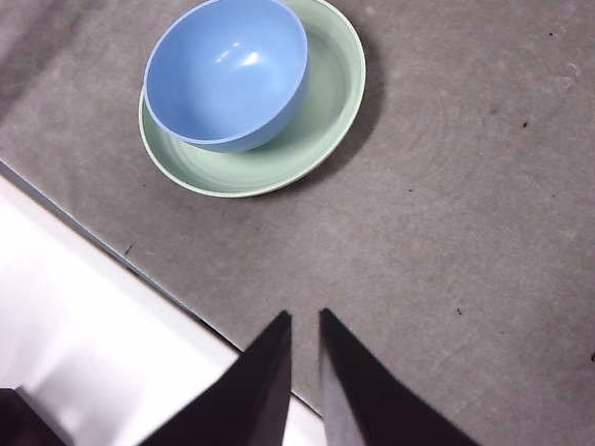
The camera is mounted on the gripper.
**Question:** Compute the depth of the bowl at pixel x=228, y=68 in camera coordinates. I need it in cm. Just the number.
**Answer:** 41.2

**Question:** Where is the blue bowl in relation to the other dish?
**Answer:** The blue bowl is sitting on the green plate.

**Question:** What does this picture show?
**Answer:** A camera on a gripper looks down at dishes on a grey-brown surface, with dark gripper fingers at the bottom edge and a white area in the lower left.

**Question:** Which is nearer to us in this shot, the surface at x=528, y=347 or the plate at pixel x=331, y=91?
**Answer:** surface at x=528, y=347

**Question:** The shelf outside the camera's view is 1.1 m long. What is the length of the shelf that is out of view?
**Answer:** 1.1 m

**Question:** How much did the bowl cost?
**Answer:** Can't tell from the photo.

